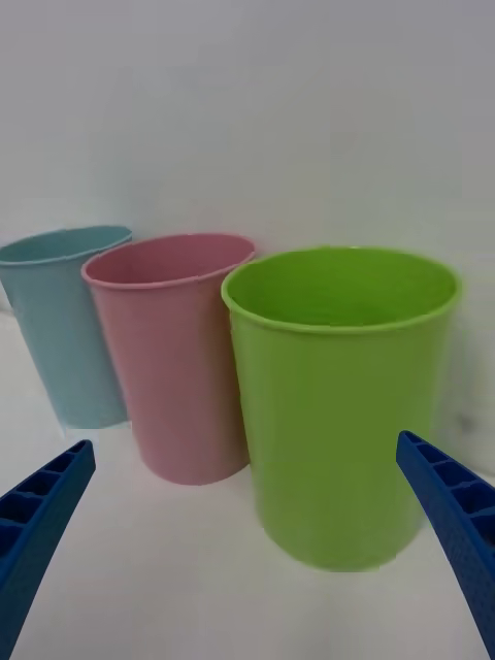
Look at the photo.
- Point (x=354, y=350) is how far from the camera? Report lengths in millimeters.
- 225 mm
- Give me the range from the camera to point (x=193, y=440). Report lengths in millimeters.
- 389 mm
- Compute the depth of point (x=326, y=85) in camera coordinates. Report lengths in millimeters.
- 331 mm
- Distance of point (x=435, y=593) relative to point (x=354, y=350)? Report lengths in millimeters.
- 217 mm
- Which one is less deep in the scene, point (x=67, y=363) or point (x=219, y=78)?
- point (x=219, y=78)
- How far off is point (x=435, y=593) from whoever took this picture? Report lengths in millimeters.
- 300 mm
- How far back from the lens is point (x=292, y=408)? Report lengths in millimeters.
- 262 mm
